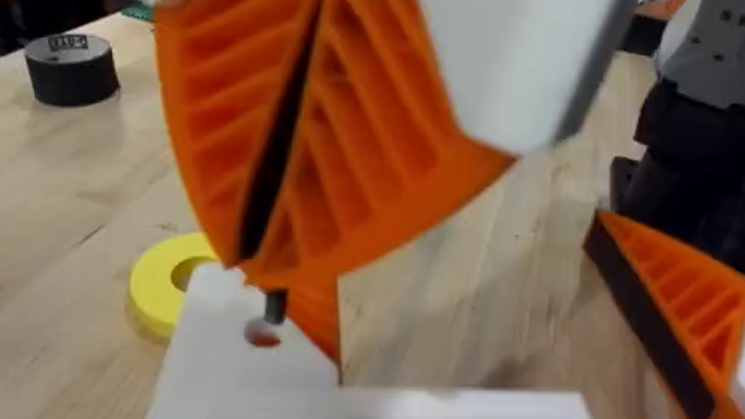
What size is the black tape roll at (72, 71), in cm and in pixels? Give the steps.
Actual span ≈ 8.3 cm
Opposite edges: (30, 78), (113, 60)
Span in the image = √((113 - 30)² + (78 - 60)²) = 85 px
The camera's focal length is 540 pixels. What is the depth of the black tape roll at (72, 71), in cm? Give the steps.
Depth = focal length · actual span / span in the image = 540 · 8.3 / 85 = 52.7 cm
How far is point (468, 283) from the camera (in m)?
0.41
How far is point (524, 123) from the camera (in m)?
0.08
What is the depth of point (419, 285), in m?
0.40
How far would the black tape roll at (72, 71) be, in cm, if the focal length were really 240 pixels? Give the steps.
Depth = focal length · actual span / span in the image = 240 · 8.3 / 85 = 23.4 cm
